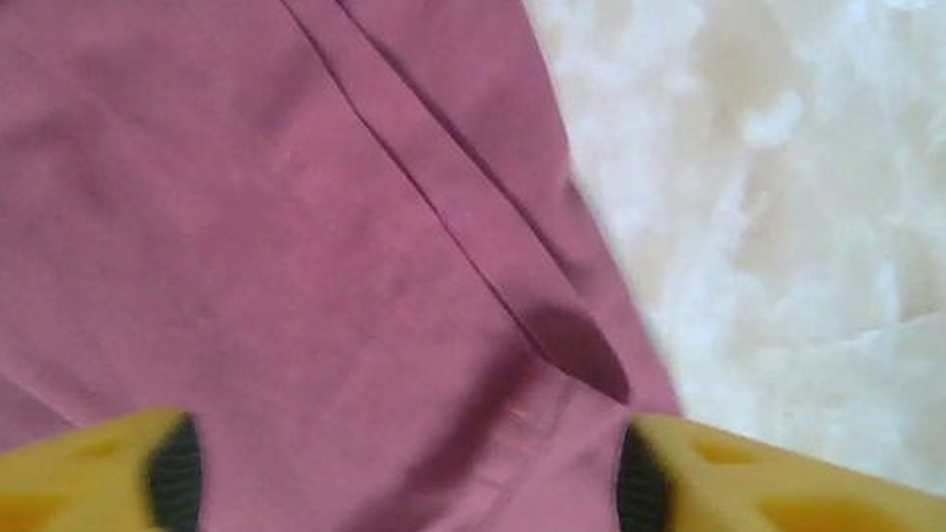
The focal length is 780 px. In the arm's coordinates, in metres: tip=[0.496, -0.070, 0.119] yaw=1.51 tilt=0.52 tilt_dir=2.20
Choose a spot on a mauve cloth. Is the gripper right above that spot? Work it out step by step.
Mauve cloth: at (172, 115)
Going straight down, the gripper lands at: (234, 256)
Error right in the picture ≈ -0.013 m
Error up in the picture ≈ 0.034 m
Picture right, in the arm's axes = (cos(yaw), sin(yaw)) = (cos(1.51), sin(1.51)) = (0.061, 0.998)
Picture up, in the arm's axes = (-sin(yaw), cos(yaw)) = (-0.998, 0.061)
Move = error right * picture right + error up * picture up = -0.013 * (0.061, 0.998) + 0.034 * (-0.998, 0.061) = (-0.035, -0.011) m
New position = tip + move = (0.496, -0.070) + (-0.035, -0.011) = (0.461, -0.081) m
Distance to move = sqrt((-0.035)^2 + (-0.011)^2) = 0.037 m
Lined up (within 0.02 m)? 0.037 >= 0.02, so no
